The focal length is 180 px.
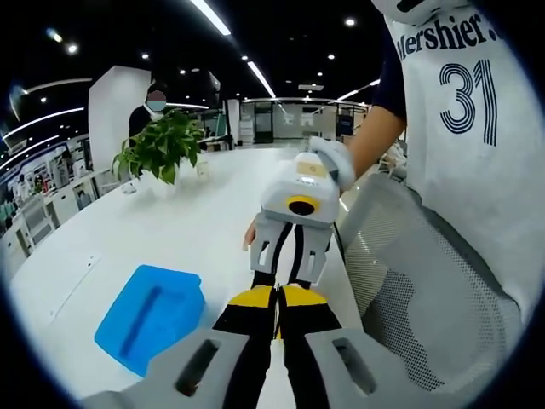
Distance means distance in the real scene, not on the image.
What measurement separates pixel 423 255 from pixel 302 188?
22.8 centimetres

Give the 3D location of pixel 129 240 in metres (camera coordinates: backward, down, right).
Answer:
(-0.362, 0.094, -0.391)

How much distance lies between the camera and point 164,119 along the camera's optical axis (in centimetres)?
55.3

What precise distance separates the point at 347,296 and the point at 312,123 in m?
5.704

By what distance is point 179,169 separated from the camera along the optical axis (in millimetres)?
615

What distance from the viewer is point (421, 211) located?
0.211 m

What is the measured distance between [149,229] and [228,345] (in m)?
0.498

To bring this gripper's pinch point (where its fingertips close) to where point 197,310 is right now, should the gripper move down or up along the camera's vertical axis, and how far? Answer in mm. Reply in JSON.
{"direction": "down", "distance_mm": 87}

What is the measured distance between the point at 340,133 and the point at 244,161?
16.531 feet

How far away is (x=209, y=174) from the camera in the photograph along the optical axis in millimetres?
927

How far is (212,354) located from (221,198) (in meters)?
0.582

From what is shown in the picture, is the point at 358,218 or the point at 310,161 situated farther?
the point at 358,218

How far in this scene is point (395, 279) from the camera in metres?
0.229

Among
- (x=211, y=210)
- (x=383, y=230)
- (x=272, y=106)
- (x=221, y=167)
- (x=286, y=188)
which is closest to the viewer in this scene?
(x=286, y=188)

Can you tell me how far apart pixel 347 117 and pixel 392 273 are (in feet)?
19.782

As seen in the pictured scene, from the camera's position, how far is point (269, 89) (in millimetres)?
4660

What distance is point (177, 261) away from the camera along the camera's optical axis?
1.034ft

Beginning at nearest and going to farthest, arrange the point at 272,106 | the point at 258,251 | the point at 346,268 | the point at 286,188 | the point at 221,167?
1. the point at 286,188
2. the point at 258,251
3. the point at 346,268
4. the point at 221,167
5. the point at 272,106

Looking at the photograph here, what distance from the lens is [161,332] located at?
0.549 feet

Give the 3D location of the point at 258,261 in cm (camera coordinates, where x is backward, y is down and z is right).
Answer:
(-17.9, 5.7, -1.6)

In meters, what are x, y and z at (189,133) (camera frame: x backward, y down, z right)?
(-0.591, -0.278, -0.321)

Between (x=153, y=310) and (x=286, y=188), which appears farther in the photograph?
(x=153, y=310)

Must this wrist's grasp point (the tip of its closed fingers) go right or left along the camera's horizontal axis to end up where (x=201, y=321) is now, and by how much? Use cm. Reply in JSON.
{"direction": "left", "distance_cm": 10.6}

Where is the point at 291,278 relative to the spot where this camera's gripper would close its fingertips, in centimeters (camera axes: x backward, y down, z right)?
(-6.0, 1.6, 1.5)

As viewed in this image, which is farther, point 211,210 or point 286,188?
point 211,210

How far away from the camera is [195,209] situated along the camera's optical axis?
531 millimetres

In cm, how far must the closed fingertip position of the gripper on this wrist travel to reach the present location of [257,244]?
7.6
